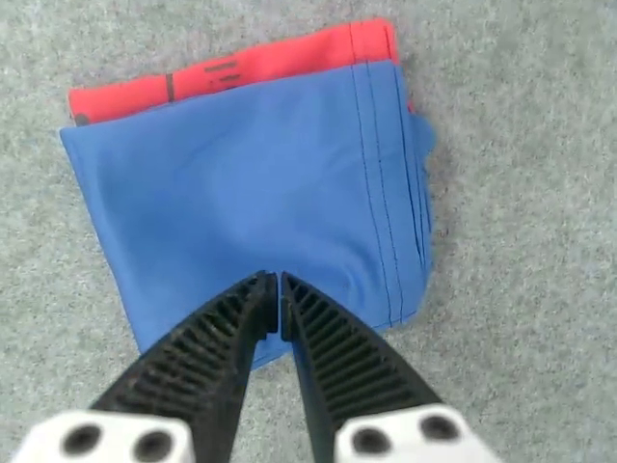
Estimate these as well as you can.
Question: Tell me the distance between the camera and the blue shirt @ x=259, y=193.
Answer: Maybe 21.5 cm.

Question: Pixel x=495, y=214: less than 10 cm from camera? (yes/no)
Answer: No

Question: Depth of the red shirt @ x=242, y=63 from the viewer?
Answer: 22.4 cm.

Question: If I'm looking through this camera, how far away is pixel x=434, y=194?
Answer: It's 25.8 cm away.

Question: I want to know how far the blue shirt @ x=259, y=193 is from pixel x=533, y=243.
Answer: Just about 17.0 cm.

